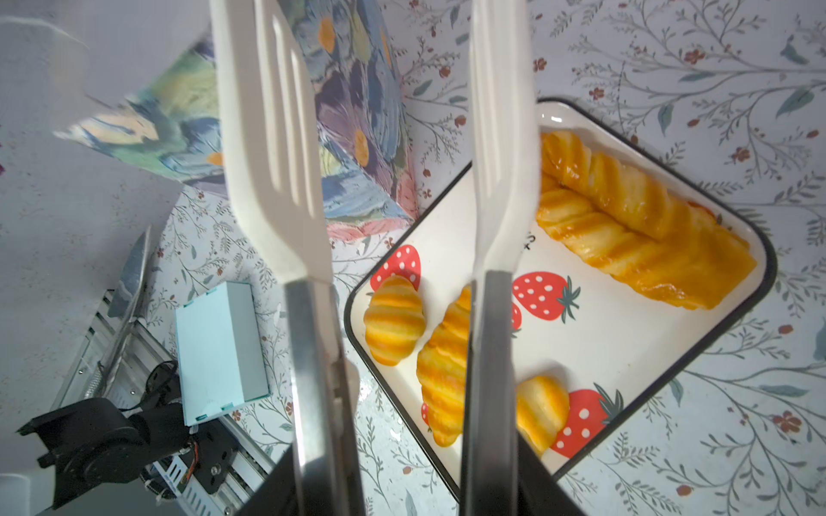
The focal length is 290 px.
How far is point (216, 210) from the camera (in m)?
0.485
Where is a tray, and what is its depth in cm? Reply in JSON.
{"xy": [615, 346], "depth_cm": 27.3}
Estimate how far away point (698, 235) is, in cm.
23.7
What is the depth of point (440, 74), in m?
0.390
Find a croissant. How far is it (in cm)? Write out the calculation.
Position in the image: (394, 316)
Opposite edges: (372, 355), (414, 287)
Size in the image = sqrt((414 - 372)^2 + (355 - 287)^2) = 80 px
True size: about 8.3 cm
Distance = focal length * true size / size in the image = 290 * 8.3 / 80 = 30.1 cm
